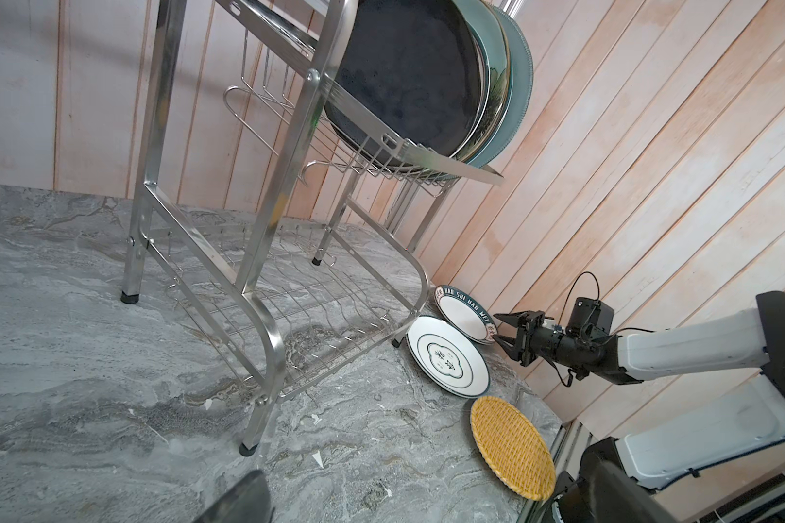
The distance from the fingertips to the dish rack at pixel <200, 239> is 32.0 cm.
